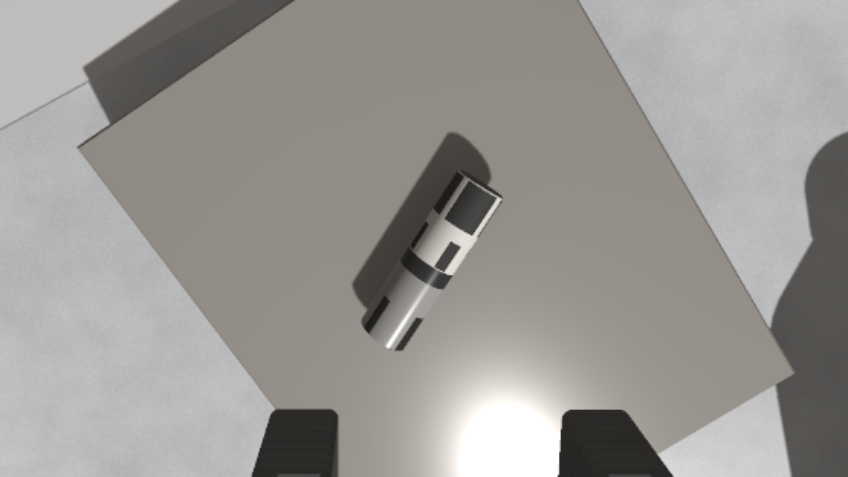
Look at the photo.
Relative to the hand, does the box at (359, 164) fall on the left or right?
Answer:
left
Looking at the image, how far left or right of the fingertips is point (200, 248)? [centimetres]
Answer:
5.9 cm left
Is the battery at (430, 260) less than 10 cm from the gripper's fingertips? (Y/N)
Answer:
Y
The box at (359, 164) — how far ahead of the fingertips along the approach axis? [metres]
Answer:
0.087 m
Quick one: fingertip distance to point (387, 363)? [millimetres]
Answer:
94 mm
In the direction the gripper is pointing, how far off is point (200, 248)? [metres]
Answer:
0.087 m
